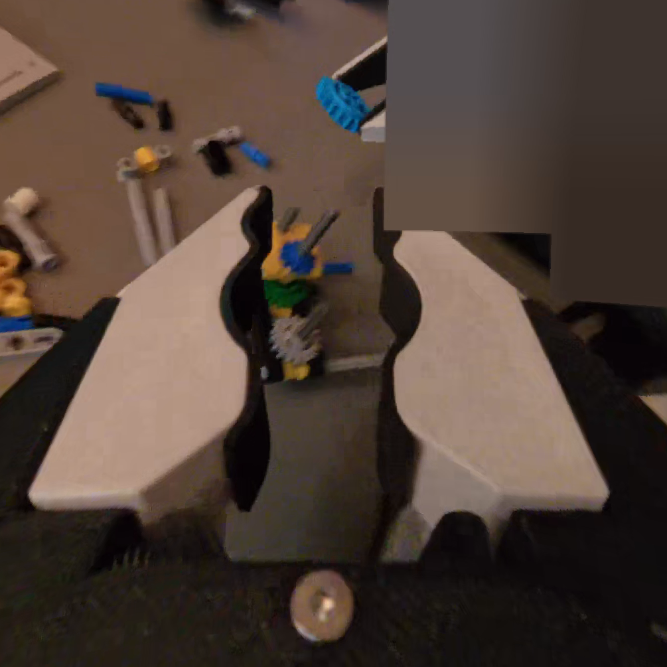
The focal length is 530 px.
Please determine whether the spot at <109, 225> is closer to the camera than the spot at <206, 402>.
no
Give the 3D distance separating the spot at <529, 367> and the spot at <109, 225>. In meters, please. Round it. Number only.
0.17
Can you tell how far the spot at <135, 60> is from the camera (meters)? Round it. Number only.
0.24
